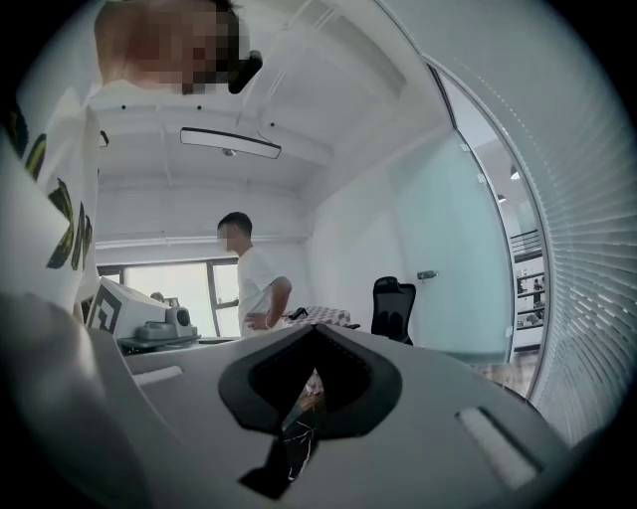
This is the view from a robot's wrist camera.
pixel column 359, row 171 or pixel column 319, row 286 in front - pixel column 359, row 171
pixel column 364, row 203 camera range - 2.03 metres
deeper of pixel column 224, row 292 and pixel column 178, row 249 - pixel column 224, row 292
